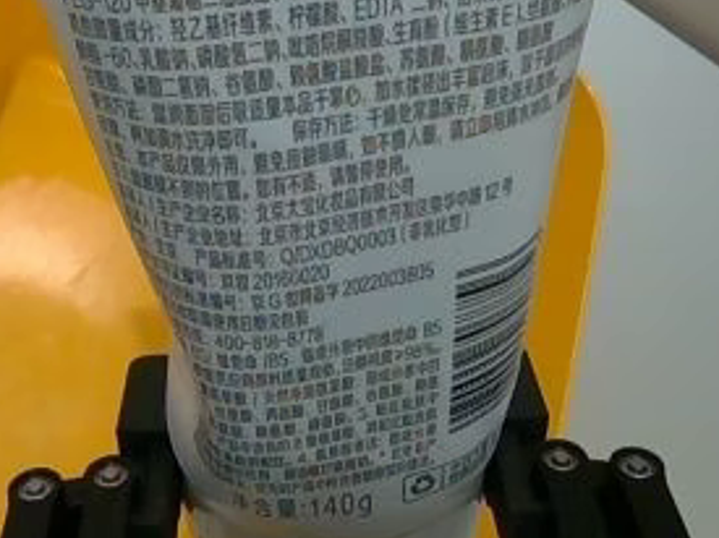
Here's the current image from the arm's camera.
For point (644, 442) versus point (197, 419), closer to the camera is point (197, 419).
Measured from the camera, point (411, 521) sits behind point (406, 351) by 2.3 centimetres.
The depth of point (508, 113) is 10.7 centimetres.
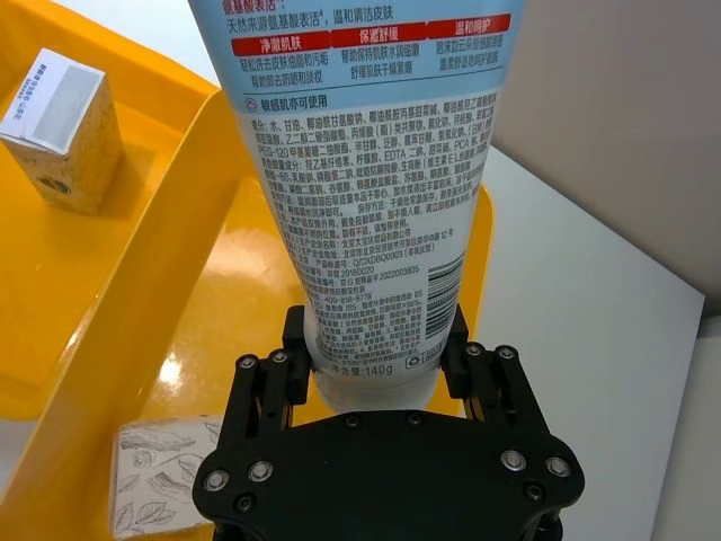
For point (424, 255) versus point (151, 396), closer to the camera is point (424, 255).
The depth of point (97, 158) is 28.4 centimetres.
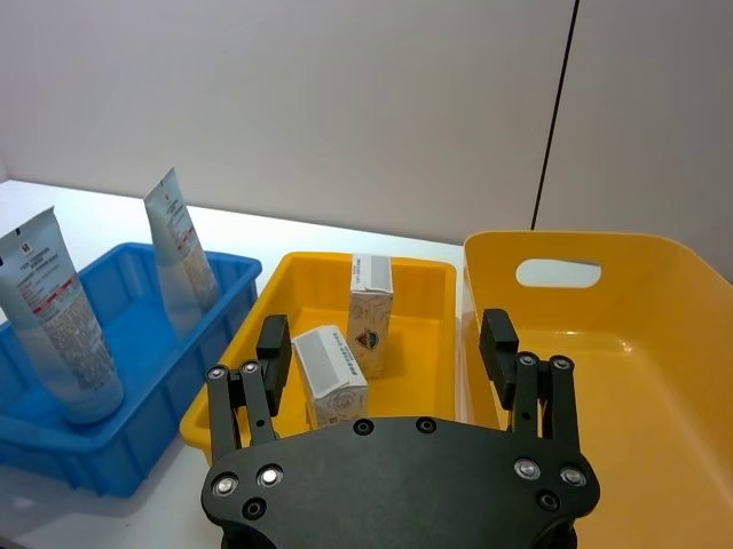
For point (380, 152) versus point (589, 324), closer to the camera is point (589, 324).
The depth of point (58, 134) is 71.0 centimetres.
